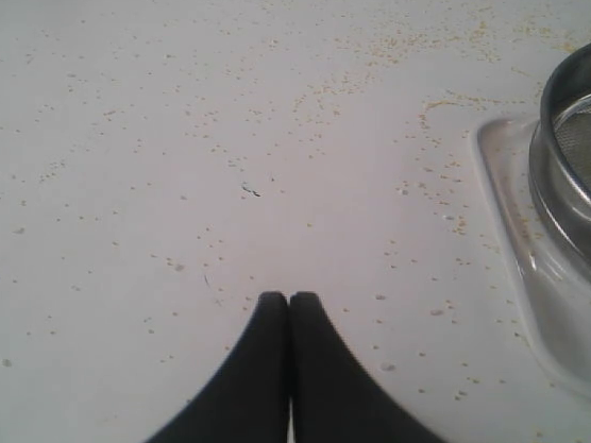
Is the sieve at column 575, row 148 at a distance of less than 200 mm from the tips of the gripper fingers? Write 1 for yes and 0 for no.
0
